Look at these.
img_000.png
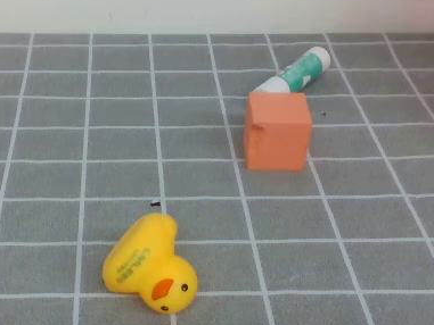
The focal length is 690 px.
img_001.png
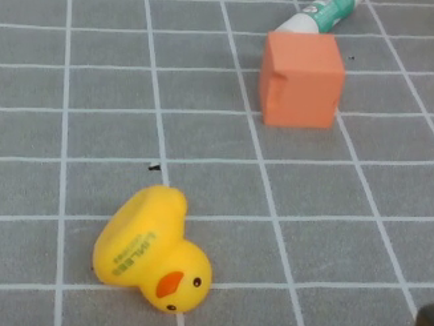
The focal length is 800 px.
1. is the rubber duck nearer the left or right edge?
Left
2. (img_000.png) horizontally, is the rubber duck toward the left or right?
Left
